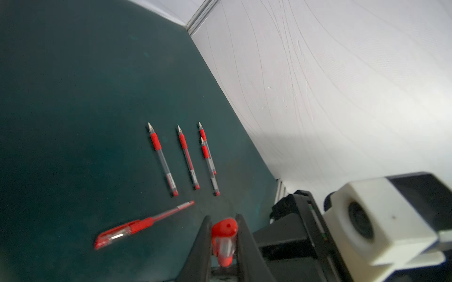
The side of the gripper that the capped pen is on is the left.
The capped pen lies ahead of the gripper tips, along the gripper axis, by 82 mm.
